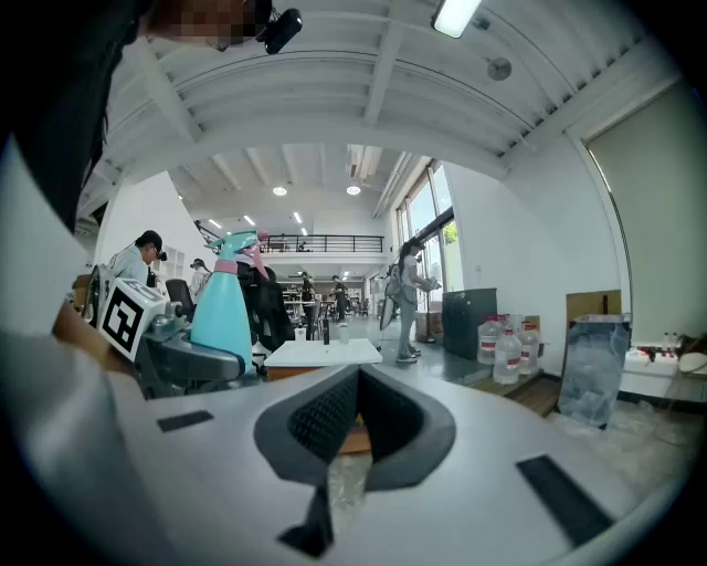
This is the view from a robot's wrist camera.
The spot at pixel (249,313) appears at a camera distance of 1.6 metres.
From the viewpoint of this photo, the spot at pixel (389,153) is 4.3 metres away.
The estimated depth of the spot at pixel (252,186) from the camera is 5.8 metres.
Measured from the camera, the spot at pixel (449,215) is 3.3 metres away.
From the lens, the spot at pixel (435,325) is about 2.9 metres away.
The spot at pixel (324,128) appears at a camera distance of 1.3 metres.
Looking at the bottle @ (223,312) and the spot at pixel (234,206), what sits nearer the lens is the bottle @ (223,312).
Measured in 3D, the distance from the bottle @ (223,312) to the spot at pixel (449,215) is 4.0 metres.
